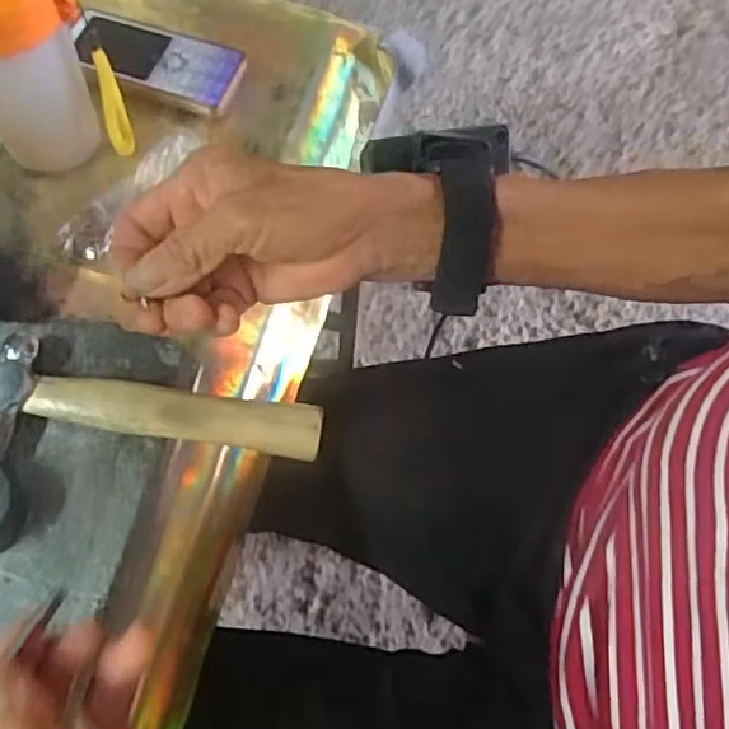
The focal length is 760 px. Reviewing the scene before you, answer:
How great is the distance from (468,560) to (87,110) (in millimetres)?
349

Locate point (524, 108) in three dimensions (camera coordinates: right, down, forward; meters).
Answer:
(0.263, -0.421, 1.244)

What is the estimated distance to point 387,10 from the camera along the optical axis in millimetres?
1334

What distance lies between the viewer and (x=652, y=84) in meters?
1.300

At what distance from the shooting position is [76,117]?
0.456 metres

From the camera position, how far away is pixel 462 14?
135.8cm

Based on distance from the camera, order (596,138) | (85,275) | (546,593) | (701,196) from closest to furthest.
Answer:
(701,196) < (546,593) < (85,275) < (596,138)

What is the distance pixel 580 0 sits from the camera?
4.570ft

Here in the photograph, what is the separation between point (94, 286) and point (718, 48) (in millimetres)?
1303

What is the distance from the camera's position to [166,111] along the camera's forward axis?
0.507 metres

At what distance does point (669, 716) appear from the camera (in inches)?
10.56

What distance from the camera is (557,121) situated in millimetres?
1241

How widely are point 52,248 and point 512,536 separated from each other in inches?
12.32

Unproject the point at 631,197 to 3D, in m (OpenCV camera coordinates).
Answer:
(0.114, -0.072, 0.328)

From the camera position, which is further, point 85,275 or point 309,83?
point 309,83

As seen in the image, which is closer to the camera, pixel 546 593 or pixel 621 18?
pixel 546 593

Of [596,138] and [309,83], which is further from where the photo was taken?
[596,138]

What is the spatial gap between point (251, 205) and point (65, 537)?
161mm

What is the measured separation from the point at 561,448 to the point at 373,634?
1.757ft

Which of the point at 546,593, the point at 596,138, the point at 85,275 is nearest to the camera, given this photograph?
the point at 546,593

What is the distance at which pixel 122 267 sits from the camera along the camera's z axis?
31.3 cm

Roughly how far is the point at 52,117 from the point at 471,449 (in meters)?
0.317

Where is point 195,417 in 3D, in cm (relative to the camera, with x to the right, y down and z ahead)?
(-7.4, 2.3, 33.2)
